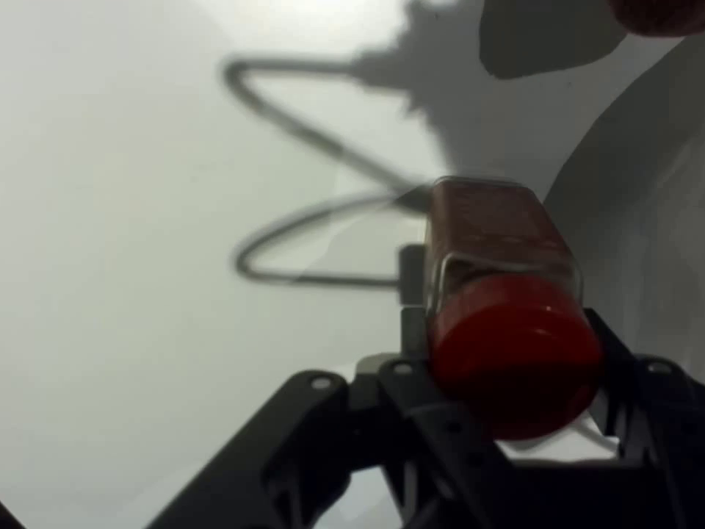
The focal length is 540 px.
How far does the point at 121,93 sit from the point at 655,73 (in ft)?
0.68

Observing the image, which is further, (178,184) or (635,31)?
(178,184)

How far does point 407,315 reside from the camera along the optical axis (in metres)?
0.16

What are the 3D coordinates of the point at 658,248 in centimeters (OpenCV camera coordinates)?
(10.8, -0.6, 18.1)

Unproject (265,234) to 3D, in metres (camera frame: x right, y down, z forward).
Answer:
(-0.038, -0.013, 0.243)

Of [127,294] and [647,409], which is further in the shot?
[127,294]

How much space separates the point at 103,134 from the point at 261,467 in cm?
18.5

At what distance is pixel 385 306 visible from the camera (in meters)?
0.25

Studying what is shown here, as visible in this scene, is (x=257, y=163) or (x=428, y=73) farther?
(x=257, y=163)

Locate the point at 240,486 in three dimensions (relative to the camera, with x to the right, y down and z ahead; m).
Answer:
(-0.018, 0.036, 0.089)

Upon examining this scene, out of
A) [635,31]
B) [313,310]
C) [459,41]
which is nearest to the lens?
[635,31]

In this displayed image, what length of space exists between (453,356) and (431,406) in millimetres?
27

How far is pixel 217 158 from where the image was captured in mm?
230

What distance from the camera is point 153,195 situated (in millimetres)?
241

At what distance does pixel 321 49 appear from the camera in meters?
0.21

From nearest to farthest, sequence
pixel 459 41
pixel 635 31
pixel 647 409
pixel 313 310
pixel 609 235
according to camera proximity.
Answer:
1. pixel 647 409
2. pixel 635 31
3. pixel 459 41
4. pixel 609 235
5. pixel 313 310

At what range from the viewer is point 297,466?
3.90 inches

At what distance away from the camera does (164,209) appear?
0.800 feet

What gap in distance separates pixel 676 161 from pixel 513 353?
13.4 centimetres

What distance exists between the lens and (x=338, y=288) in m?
0.25

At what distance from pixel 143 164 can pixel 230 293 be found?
67 millimetres

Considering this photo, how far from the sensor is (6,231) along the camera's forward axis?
0.845 feet

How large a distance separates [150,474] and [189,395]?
0.214 feet
